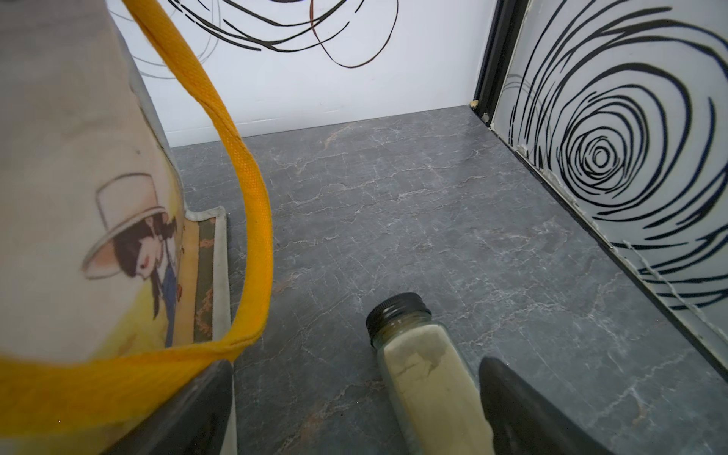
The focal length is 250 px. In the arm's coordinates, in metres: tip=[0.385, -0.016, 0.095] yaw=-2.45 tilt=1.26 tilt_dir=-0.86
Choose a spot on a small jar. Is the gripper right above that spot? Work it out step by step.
Small jar: pixel (428, 376)
Going straight down, the gripper lands at: (364, 423)
Error right in the picture ≈ 0.034 m
Error up in the picture ≈ 0.012 m
Picture right, in the arm's axes = (cos(yaw), sin(yaw)) = (cos(-2.45), sin(-2.45)) = (-0.770, -0.638)
Picture up, in the arm's axes = (-sin(yaw), cos(yaw)) = (0.638, -0.770)
Move = error right × picture right + error up × picture up = 0.034 × (-0.770, -0.638) + 0.012 × (0.638, -0.770) = (-0.019, -0.031) m
Goal = tip + move = (0.385, -0.016) + (-0.019, -0.031) = (0.366, -0.047) m
Length of the move = √((-0.019)² + (-0.031)²) = 0.036 m
Lined up (within 0.02 m)? 0.036 ≥ 0.02, so no
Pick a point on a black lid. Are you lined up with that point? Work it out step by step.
Black lid: pixel (403, 304)
Going straight down, the gripper lands at: (364, 423)
Error right in the picture ≈ 0.026 m
Error up in the picture ≈ 0.050 m
Picture right, in the arm's axes = (cos(yaw), sin(yaw)) = (cos(-2.45), sin(-2.45)) = (-0.770, -0.638)
Picture up, in the arm's axes = (-sin(yaw), cos(yaw)) = (0.638, -0.770)
Move = error right × picture right + error up × picture up = 0.026 × (-0.770, -0.638) + 0.050 × (0.638, -0.770) = (0.012, -0.055) m
Goal = tip + move = (0.385, -0.016) + (0.012, -0.055) = (0.397, -0.071) m
Length of the move = √(0.012² + (-0.055)²) = 0.056 m
Lined up (within 0.02 m)? 0.056 ≥ 0.02, so no
